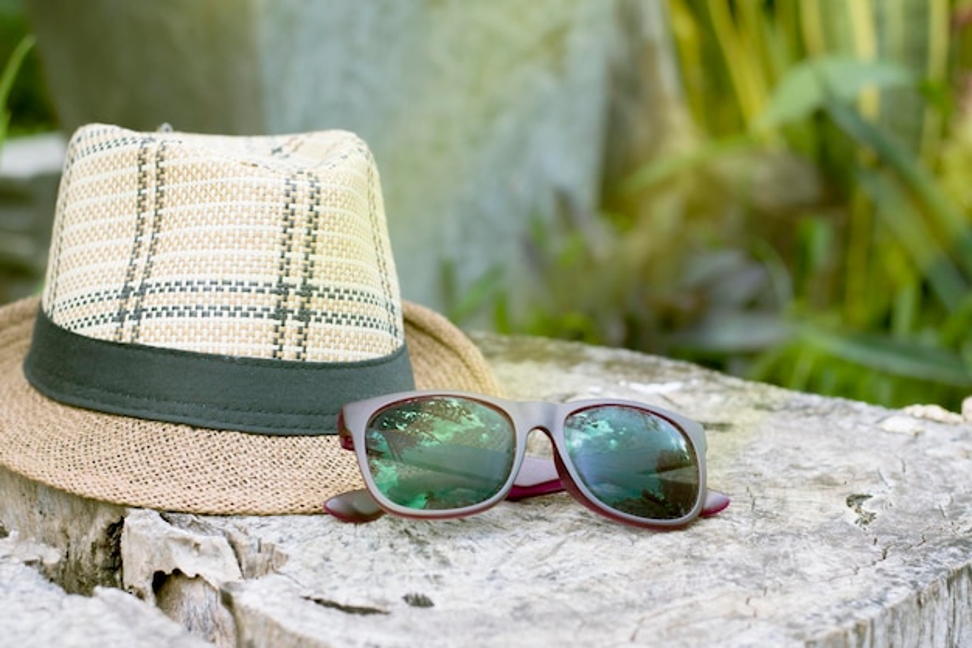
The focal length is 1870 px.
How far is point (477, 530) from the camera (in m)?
0.749
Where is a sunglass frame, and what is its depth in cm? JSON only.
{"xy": [522, 431], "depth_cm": 74.0}
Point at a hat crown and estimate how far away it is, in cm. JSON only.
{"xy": [225, 246], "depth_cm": 77.8}
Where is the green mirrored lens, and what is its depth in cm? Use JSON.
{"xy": [440, 452], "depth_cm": 73.7}
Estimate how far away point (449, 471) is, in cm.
73.5
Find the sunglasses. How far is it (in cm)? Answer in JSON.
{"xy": [499, 463], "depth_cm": 73.8}
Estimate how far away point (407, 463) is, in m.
0.734
